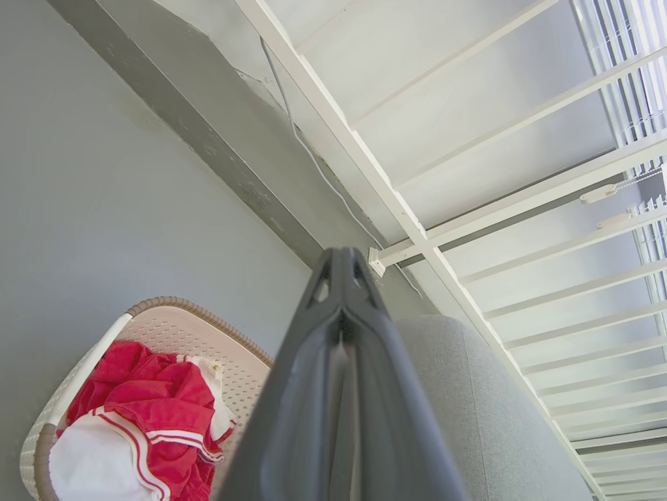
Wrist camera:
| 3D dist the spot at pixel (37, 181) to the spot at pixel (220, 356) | 34 cm |
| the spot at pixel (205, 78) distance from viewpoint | 70 cm |
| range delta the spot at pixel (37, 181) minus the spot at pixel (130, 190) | -11 cm |
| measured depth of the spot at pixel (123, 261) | 49 cm |
